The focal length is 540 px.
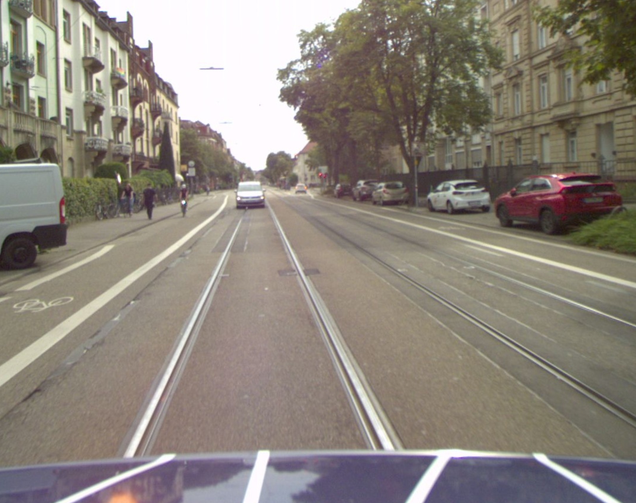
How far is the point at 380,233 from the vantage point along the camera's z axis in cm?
1738

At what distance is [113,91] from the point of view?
45439 millimetres

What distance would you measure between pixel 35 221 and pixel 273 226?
11.0m

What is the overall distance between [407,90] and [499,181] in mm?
6908

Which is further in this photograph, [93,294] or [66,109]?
[66,109]

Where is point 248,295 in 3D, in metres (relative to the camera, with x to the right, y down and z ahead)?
(-1.10, 0.63, 8.20)

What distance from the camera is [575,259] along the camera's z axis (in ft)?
39.8

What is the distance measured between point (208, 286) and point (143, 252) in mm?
5773

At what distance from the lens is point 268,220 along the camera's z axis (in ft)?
80.2

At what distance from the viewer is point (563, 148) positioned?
33.9 metres

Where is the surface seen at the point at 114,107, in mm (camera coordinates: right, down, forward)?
(-18604, -12914, 45682)

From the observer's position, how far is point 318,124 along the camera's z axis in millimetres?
52841

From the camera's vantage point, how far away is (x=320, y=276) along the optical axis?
32.7ft

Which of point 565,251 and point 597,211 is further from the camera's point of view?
point 597,211

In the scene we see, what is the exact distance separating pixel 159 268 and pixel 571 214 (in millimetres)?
10501

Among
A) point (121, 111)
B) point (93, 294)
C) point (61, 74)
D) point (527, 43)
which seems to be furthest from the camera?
point (121, 111)

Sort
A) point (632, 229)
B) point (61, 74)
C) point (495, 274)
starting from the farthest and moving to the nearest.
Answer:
point (61, 74) → point (632, 229) → point (495, 274)

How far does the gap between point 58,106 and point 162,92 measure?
40.1m

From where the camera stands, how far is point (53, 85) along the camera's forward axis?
106 feet

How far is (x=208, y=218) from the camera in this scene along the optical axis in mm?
25283

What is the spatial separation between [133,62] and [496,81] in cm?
3639

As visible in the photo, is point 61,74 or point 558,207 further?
point 61,74

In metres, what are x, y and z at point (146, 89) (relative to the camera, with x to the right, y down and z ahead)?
(-21.06, -19.50, 61.34)
